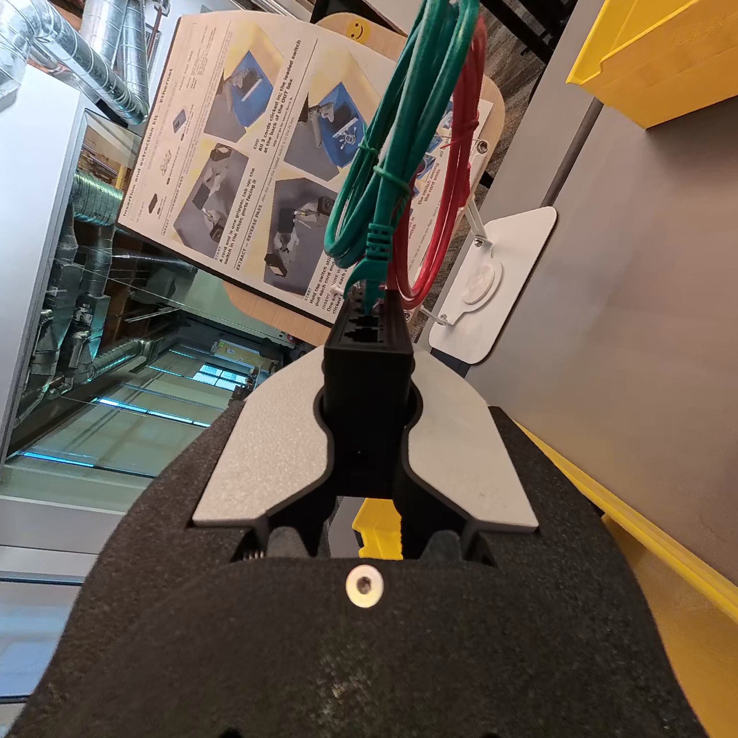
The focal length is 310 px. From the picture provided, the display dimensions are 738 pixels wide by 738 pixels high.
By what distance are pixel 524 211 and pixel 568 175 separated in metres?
0.064

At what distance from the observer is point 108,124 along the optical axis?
2.107m

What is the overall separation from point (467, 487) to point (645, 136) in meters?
0.449

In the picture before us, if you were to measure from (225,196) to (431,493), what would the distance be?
0.424m

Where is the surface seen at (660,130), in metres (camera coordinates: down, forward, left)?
(-0.237, 0.307, -0.289)

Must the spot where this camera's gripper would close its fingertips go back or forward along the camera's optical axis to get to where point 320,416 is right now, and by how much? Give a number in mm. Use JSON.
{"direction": "back", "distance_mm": 49}

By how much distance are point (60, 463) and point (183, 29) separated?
4.546 metres

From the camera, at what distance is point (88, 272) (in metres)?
3.350

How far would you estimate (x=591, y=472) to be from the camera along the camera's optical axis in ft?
0.850

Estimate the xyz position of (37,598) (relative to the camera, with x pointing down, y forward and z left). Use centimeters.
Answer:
(164.1, 221.6, 237.2)

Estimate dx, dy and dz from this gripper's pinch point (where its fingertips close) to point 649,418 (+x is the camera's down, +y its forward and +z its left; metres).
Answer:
(0.046, 0.093, -0.215)

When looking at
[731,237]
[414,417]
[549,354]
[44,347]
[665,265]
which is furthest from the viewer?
[44,347]

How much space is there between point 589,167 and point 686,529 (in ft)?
1.272

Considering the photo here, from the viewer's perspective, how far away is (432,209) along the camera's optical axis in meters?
0.346

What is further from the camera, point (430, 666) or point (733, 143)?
point (733, 143)

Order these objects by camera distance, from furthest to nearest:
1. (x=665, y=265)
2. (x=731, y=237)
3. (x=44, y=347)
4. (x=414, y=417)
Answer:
(x=44, y=347) → (x=665, y=265) → (x=731, y=237) → (x=414, y=417)

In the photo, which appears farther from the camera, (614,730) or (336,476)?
(336,476)

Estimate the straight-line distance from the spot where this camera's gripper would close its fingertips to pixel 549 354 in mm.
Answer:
272

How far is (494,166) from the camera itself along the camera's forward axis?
1.980 m

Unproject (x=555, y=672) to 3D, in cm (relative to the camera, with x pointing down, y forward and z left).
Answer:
(4.0, 4.1, -2.5)

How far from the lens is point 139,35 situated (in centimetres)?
248.6

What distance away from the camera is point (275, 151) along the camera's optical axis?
0.352 m

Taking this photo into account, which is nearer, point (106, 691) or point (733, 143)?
point (106, 691)

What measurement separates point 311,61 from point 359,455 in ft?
1.435

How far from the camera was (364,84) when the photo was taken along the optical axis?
335mm

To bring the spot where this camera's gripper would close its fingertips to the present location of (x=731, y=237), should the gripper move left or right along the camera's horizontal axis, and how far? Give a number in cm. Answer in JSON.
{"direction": "right", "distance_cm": 26.9}

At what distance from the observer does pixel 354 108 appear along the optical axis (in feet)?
1.114
